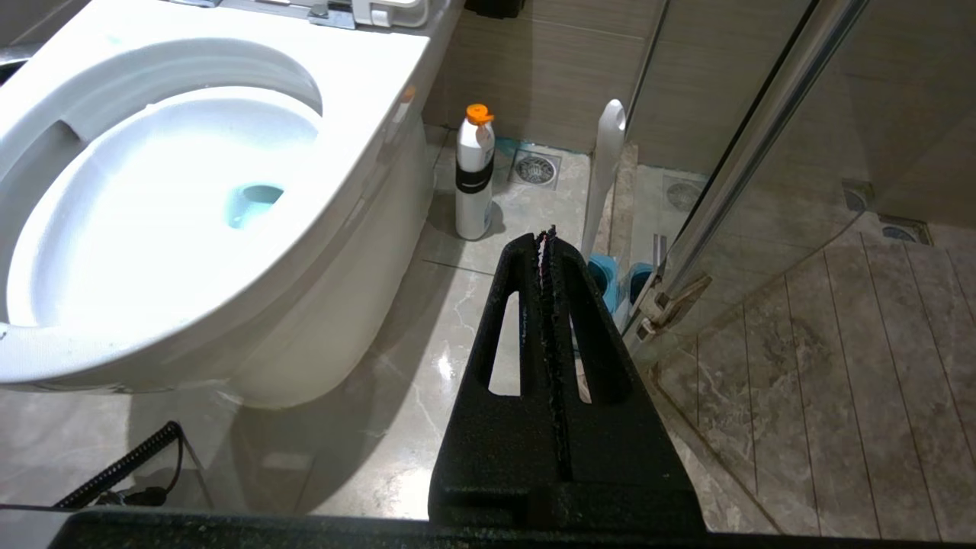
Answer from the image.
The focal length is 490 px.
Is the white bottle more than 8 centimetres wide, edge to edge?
no
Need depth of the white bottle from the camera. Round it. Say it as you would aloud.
seventy-three centimetres
